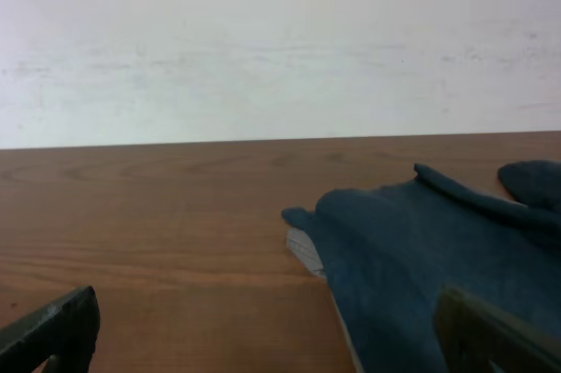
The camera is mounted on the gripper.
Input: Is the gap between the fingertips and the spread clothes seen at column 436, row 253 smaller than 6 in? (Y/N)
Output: N
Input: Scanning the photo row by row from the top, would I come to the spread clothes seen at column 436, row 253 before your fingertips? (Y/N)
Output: Y
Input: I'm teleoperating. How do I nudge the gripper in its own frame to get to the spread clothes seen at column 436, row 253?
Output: right 6.1 in, down 4.3 in, forward 7.3 in
